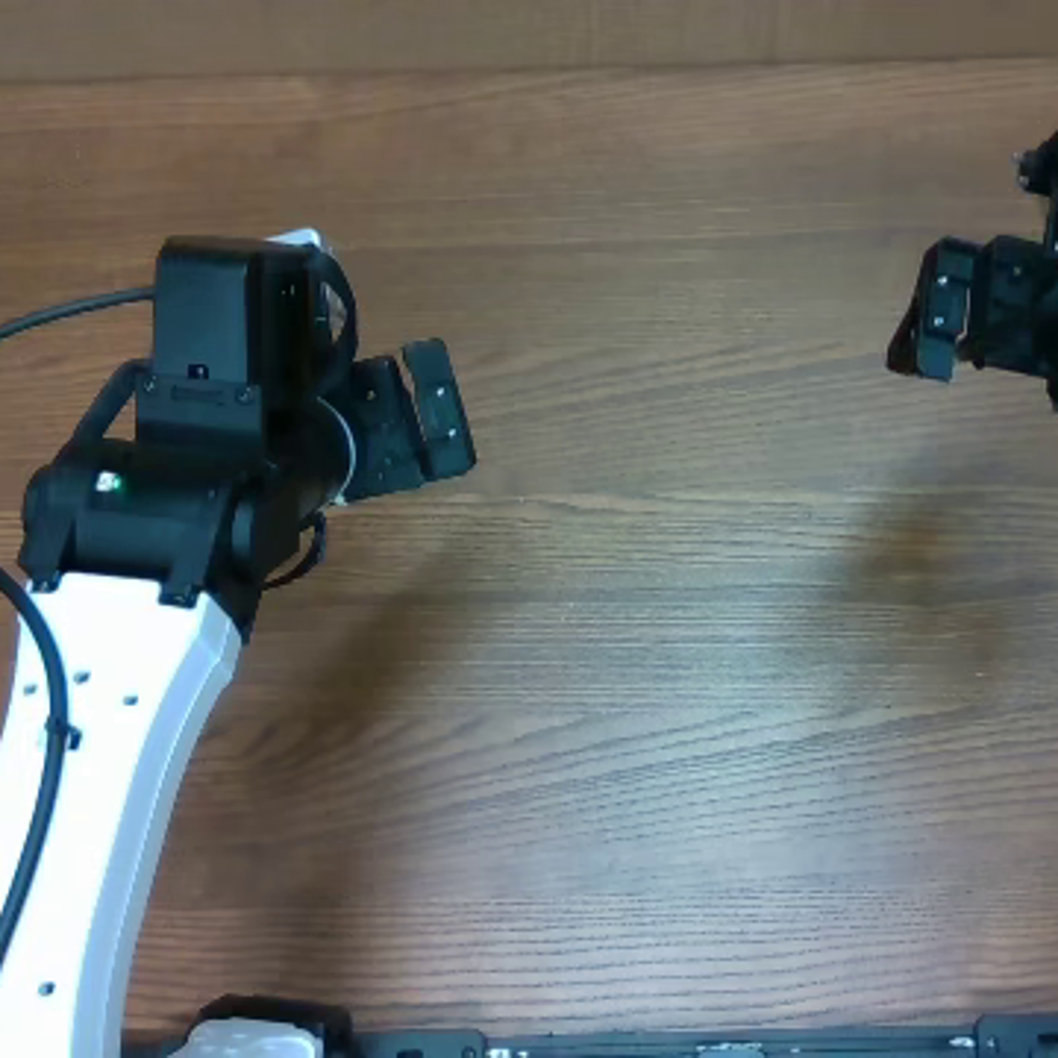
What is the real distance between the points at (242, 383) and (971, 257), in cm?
35.3
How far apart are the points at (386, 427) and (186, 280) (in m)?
0.149
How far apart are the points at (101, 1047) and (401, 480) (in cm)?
29.9
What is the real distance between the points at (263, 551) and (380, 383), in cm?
16.5
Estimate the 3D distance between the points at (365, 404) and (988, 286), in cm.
30.1
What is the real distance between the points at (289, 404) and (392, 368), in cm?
5.9
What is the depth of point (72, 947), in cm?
40.8
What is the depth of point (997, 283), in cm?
63.7
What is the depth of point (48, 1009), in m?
0.398
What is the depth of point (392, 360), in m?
0.640
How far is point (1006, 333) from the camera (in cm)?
63.3
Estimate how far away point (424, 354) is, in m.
0.661
